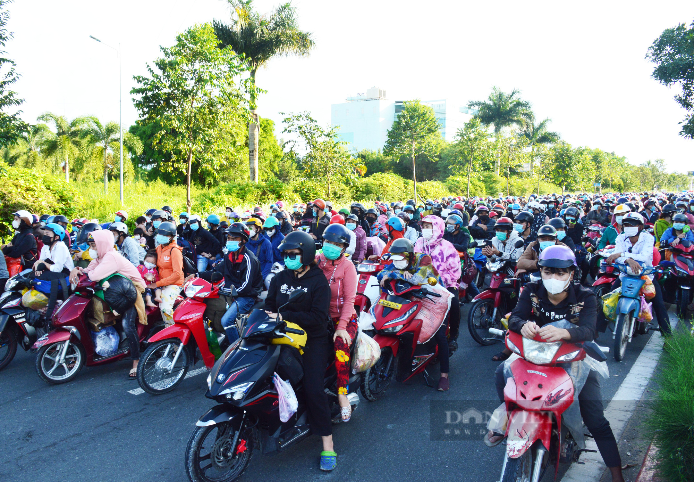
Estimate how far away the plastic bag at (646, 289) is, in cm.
600.0
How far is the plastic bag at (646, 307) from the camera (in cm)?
603.1
